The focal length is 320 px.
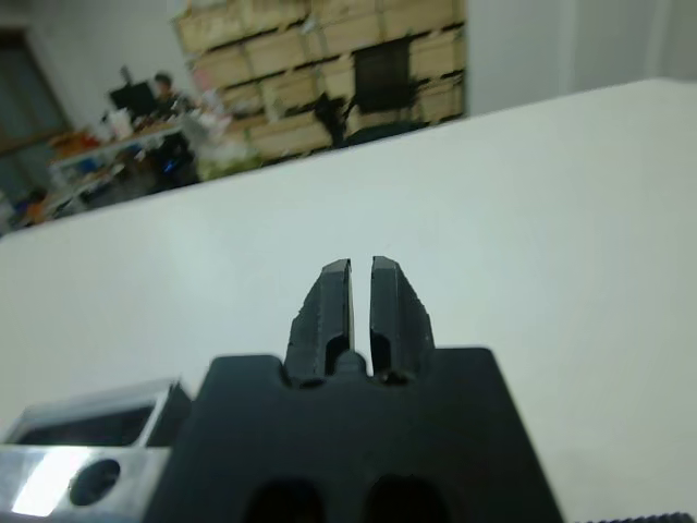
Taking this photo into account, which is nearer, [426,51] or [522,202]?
[522,202]

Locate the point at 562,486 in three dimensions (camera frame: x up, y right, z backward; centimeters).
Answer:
(-7.7, 7.5, -11.9)

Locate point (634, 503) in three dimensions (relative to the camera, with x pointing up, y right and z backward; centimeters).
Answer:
(-7.8, 9.6, -10.9)

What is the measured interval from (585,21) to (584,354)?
227.3 cm

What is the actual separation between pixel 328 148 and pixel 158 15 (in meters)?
2.46

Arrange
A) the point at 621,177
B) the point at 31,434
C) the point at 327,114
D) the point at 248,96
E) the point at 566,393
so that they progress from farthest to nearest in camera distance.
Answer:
the point at 248,96, the point at 327,114, the point at 621,177, the point at 31,434, the point at 566,393

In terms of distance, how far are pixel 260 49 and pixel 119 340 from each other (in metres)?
2.58

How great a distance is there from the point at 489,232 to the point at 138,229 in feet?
1.73

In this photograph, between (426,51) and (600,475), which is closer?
(600,475)

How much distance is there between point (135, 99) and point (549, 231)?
11.642 ft

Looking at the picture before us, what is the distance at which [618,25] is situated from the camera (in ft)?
5.01

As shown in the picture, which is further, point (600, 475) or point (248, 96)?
point (248, 96)

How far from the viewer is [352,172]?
1.625ft

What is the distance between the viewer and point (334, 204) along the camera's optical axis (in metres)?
0.40

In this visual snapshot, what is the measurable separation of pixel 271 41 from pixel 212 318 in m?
2.57

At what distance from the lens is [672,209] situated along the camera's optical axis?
0.774 ft

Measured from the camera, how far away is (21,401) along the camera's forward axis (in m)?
0.23

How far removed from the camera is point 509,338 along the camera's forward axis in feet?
0.59

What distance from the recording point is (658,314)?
0.550ft

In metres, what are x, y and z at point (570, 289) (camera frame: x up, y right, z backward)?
(-0.006, 0.128, -0.197)

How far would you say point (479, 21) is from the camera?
1.89 m

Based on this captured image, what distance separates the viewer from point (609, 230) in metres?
0.23

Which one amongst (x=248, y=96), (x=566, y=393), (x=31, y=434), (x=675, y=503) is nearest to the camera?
(x=675, y=503)
